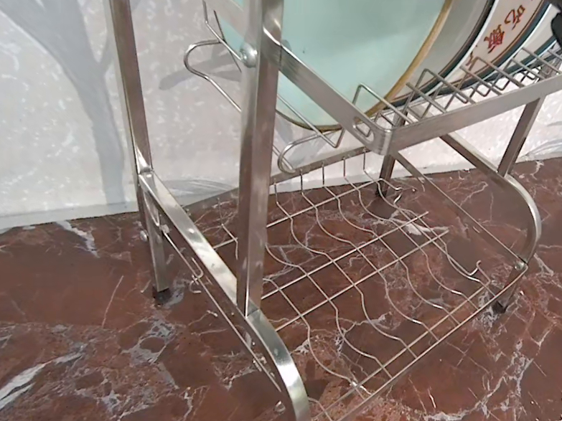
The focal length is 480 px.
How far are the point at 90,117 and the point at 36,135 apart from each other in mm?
51

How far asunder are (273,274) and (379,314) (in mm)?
128

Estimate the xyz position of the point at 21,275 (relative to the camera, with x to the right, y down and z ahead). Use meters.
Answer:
(-0.234, 0.061, 0.553)

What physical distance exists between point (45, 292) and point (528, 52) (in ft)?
1.572

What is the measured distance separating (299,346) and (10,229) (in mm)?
316

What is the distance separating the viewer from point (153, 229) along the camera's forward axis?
0.479 m

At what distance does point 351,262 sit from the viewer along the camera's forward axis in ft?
1.945

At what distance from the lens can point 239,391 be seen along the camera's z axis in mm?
469

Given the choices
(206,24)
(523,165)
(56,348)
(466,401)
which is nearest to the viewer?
(466,401)

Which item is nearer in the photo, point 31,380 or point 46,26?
point 31,380

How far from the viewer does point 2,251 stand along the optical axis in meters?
0.574

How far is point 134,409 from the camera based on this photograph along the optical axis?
45.5 centimetres

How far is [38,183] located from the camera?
62.0 cm

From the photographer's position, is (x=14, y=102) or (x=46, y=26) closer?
(x=46, y=26)

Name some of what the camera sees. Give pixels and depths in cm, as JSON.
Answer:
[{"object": "dish rack", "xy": [259, 142], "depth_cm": 25.6}]

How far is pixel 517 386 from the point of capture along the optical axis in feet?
1.557

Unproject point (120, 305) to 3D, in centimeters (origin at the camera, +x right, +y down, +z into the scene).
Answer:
(-14.5, 8.8, 53.4)

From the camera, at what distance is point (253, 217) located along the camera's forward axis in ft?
0.944
